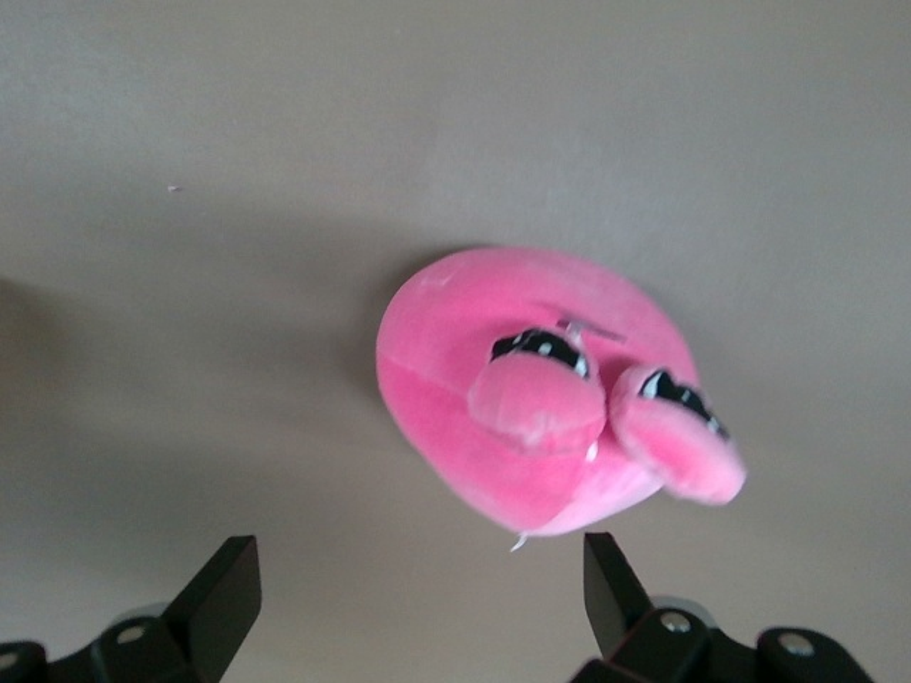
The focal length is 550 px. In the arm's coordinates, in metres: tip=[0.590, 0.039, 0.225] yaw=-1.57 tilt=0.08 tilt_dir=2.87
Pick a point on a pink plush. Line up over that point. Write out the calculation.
Pink plush: pixel (538, 380)
Where the gripper would land: (438, 428)
Gap right in the picture ≈ 0.039 m
Gap up in the picture ≈ 0.039 m
Picture right, in the arm's axes = (cos(yaw), sin(yaw)) = (cos(-1.57), sin(-1.57)) = (0.001, -1.000)
Picture up, in the arm's axes = (-sin(yaw), cos(yaw)) = (1.000, 0.001)
Move = gap right × picture right + gap up × picture up = 0.039 × (0.001, -1.000) + 0.039 × (1.000, 0.001) = (0.039, -0.039) m
New position = tip + move = (0.590, 0.039) + (0.039, -0.039) = (0.629, 0.000) m
Length of the move = √(0.039² + (-0.039)²) = 0.055 m
Lined up to begin with (within 0.02 m)? 0.055 ≥ 0.02, so no
